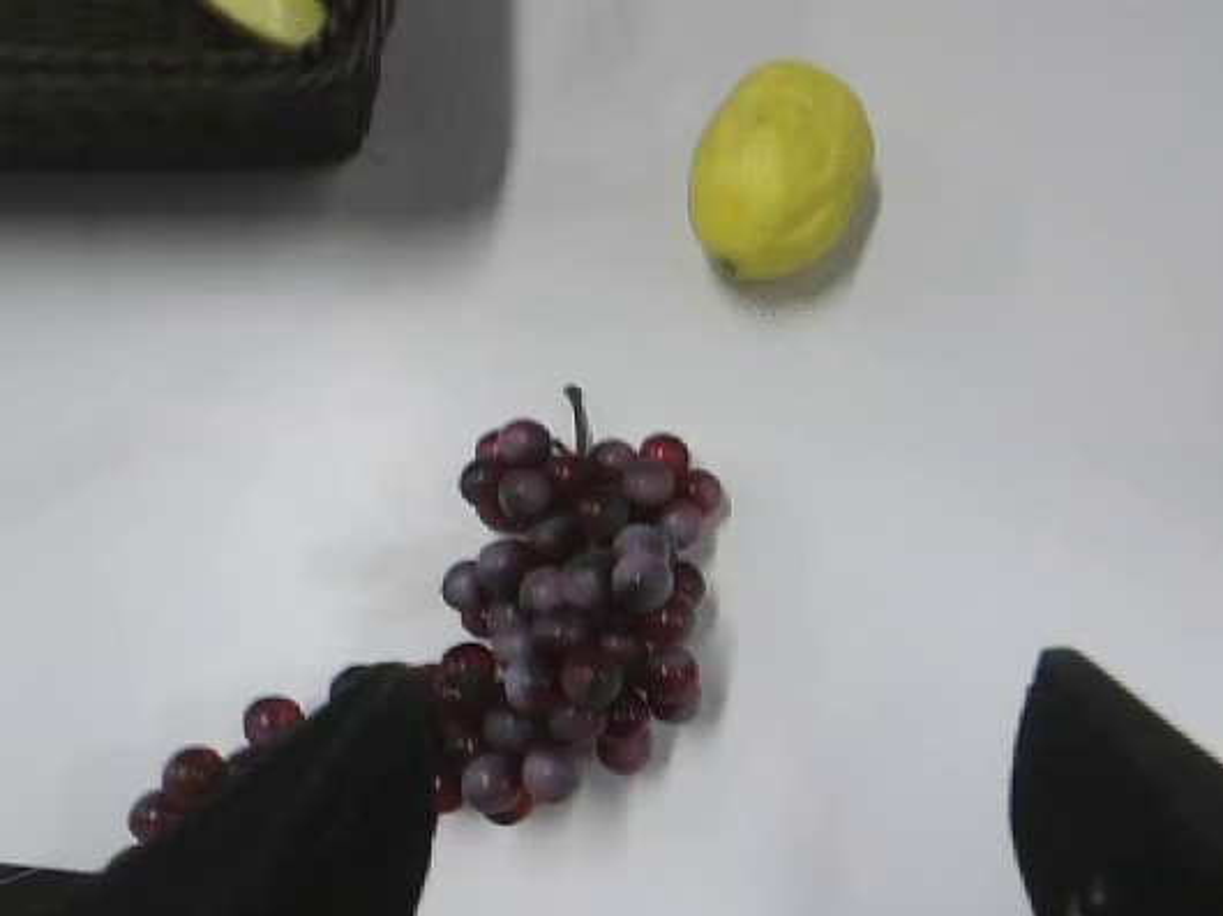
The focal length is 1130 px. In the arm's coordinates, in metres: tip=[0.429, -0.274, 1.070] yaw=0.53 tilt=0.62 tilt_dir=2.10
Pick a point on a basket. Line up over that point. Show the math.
Basket: at (185, 93)
Going straight down, the gripper lands at: (715, 738)
Gap right in the picture ~ -0.155 m
Gap up in the picture ~ 0.190 m
Picture right, in the arm's axes = (cos(yaw), sin(yaw)) = (cos(0.53), sin(0.53)) = (0.863, 0.506)
Picture up, in the arm's axes = (-sin(yaw), cos(yaw)) = (-0.506, 0.863)
Move = gap right * picture right + gap up * picture up = -0.155 * (0.863, 0.506) + 0.190 * (-0.506, 0.863) = (-0.230, 0.086) m
Target = tip + move = (0.429, -0.274) + (-0.230, 0.086) = (0.199, -0.188) m
Length of the move = sqrt((-0.230)**2 + 0.086**2) = 0.246 m
Lined up already (within 0.02 m)? 0.246 >= 0.02, so no
